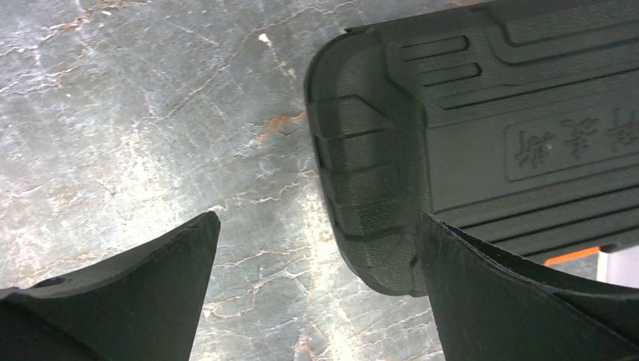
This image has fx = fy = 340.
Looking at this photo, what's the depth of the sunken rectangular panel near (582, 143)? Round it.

17 centimetres

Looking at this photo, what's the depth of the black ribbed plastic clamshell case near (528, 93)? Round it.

16 centimetres

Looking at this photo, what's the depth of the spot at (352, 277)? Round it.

24 centimetres

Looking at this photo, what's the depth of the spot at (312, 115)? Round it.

14 centimetres

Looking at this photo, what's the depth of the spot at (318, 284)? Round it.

24 centimetres

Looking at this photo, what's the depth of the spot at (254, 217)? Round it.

22 centimetres

